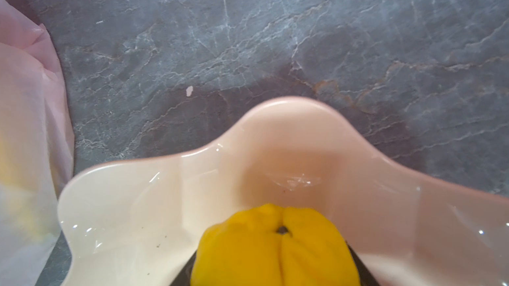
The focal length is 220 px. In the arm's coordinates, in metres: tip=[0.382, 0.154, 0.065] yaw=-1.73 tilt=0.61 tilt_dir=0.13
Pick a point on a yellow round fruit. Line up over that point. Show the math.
Yellow round fruit: pixel (279, 283)
Spot straight below the gripper: (267, 260)
Gap right in the image: about 0.009 m
Gap up in the image: about 0.007 m, ignoring height (the point only appears below the landing spot because of the viewpoint)
Image right, in the arm's axes = (cos(yaw), sin(yaw)) = (cos(-1.73), sin(-1.73)) = (-0.159, -0.987)
Image up, in the arm's axes = (-sin(yaw), cos(yaw)) = (0.987, -0.159)
Move = gap right * image right + gap up * image up = 0.009 * (-0.159, -0.987) + 0.007 * (0.987, -0.159) = (0.005, -0.010) m
New position = tip + move = (0.382, 0.154) + (0.005, -0.010) = (0.387, 0.144) m
Distance to move = sqrt(0.005^2 + (-0.010)^2) = 0.011 m
Lined up before moving (within 0.02 m)? 0.011 < 0.02, so yes
